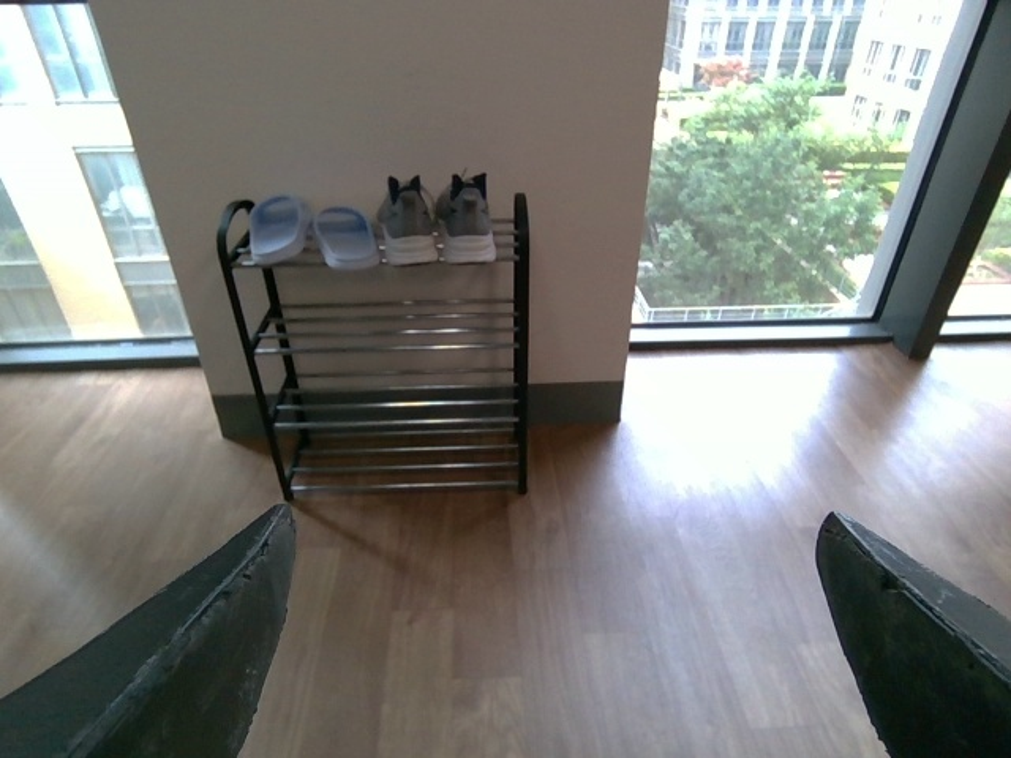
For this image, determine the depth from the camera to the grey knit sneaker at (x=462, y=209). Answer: 100.9 centimeters
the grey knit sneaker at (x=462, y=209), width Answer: 8.0 centimeters
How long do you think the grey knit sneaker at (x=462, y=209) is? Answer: 14.9 centimeters
